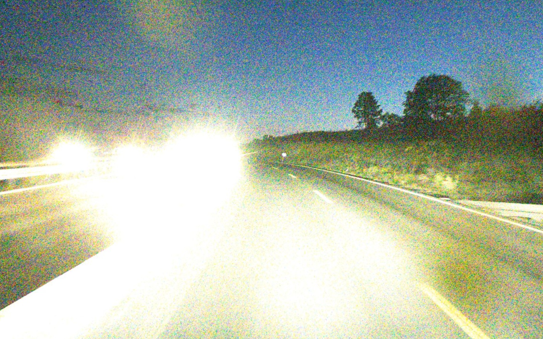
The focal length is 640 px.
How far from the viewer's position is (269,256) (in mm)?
9558

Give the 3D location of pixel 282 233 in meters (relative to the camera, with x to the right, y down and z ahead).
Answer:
(0.21, 1.18, 12.30)

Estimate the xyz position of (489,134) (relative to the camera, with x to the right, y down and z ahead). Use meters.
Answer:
(16.36, -2.54, 47.23)

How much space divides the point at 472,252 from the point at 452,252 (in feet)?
1.12

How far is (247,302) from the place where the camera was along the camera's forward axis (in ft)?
21.6

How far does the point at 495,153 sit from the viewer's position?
40.1m

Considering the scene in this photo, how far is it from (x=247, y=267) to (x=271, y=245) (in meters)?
2.04

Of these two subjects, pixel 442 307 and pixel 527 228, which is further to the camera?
pixel 527 228

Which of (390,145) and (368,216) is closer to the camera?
(368,216)

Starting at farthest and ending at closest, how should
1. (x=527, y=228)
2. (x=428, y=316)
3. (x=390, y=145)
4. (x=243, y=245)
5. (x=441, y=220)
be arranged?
(x=390, y=145) → (x=441, y=220) → (x=527, y=228) → (x=243, y=245) → (x=428, y=316)

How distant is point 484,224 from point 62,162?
19060 millimetres

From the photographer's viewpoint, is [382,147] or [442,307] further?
[382,147]

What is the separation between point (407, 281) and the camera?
7845mm

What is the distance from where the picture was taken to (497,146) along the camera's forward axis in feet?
137

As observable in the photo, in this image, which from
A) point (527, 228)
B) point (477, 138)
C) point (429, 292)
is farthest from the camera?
point (477, 138)

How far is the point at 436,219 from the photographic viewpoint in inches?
601

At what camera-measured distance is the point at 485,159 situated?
39.6m

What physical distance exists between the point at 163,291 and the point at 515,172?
29.7 metres

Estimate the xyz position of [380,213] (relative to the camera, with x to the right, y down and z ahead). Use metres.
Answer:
(2.84, 1.11, 16.52)

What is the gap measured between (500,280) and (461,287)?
0.79 m

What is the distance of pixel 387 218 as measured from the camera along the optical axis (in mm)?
15332

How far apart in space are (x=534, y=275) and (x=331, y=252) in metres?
3.01

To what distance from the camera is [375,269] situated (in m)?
8.48
